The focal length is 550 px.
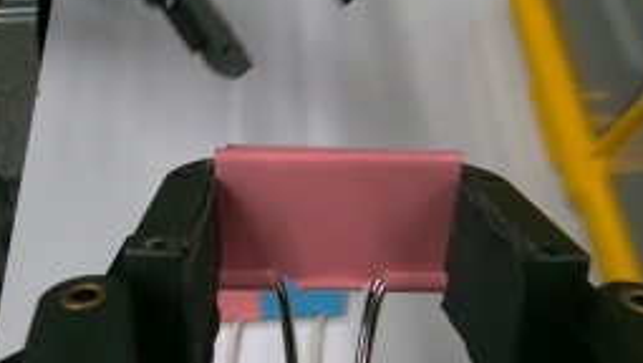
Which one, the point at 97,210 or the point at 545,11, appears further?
the point at 545,11

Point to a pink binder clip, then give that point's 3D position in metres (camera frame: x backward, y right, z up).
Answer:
(336,215), at (-0.086, 0.002, -0.005)

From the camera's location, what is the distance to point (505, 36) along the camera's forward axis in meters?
0.371

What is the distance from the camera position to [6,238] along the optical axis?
383mm

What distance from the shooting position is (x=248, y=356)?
269mm

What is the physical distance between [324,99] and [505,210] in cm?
27.4

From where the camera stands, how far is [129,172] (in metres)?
0.310

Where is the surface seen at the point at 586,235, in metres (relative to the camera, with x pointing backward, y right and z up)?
(-0.308, 0.142, -0.029)

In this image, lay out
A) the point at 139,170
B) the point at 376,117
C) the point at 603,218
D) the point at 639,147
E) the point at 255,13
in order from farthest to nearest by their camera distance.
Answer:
the point at 255,13 → the point at 376,117 → the point at 139,170 → the point at 603,218 → the point at 639,147

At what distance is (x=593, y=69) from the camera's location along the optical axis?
0.300 meters

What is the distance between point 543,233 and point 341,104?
0.277 m

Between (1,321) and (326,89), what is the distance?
22.4 cm

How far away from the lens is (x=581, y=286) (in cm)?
6.4

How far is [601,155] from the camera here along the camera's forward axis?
293mm

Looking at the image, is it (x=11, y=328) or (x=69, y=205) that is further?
(x=69, y=205)

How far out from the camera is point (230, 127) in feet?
1.072

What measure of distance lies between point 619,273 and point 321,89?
0.617 feet

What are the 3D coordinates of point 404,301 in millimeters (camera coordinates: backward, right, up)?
(-287, 42, -61)
